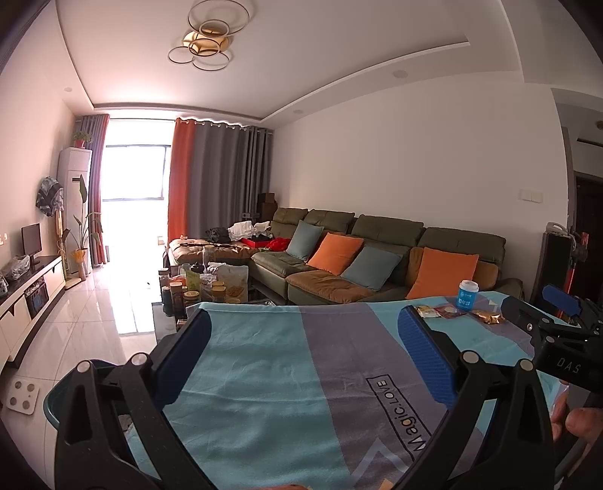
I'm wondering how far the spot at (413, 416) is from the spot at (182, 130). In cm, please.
402.5 centimetres
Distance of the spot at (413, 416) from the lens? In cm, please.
19.4 centimetres
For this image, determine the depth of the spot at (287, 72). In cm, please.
206.4 centimetres
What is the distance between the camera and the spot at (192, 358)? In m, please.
0.083 metres
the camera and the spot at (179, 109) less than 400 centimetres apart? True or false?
True
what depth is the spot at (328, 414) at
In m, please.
0.210 metres
